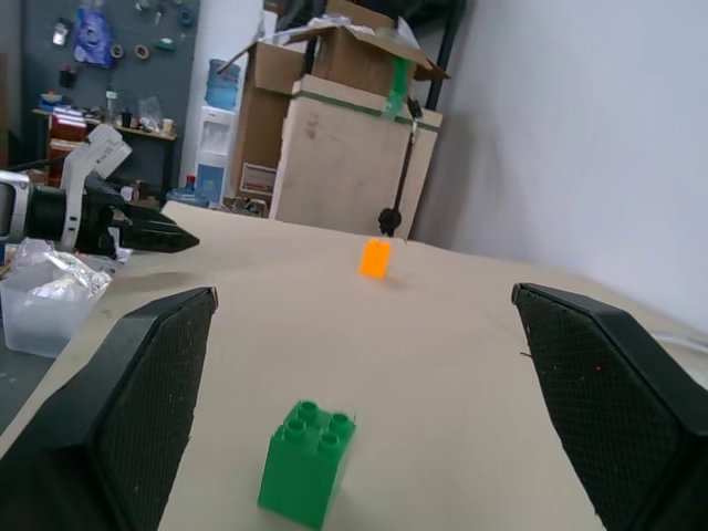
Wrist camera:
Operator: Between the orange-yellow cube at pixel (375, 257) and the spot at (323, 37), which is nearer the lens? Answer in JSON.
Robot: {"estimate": "orange-yellow cube at pixel (375, 257)"}
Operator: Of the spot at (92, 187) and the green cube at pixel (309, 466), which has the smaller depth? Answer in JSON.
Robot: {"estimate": "green cube at pixel (309, 466)"}
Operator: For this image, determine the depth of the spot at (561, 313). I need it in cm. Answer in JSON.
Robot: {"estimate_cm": 8}
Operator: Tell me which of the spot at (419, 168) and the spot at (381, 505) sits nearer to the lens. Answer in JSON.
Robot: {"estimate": "spot at (381, 505)"}
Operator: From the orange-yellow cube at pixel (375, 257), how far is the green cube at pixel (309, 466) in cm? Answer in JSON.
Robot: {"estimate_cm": 39}
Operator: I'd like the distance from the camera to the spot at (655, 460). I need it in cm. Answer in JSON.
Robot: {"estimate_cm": 6}
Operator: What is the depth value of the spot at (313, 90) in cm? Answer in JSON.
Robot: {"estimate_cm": 120}
